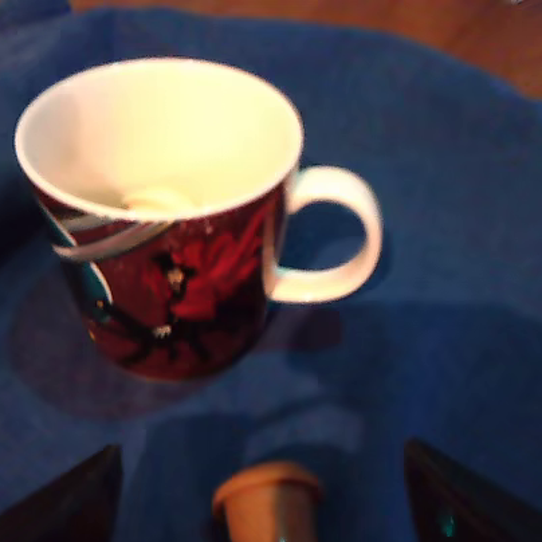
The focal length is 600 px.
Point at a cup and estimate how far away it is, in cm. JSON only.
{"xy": [158, 161], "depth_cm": 20.9}
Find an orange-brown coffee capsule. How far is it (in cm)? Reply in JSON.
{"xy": [268, 499], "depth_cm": 15.5}
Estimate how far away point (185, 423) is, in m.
0.20
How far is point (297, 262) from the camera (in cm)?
24.1
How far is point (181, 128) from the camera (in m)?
0.20
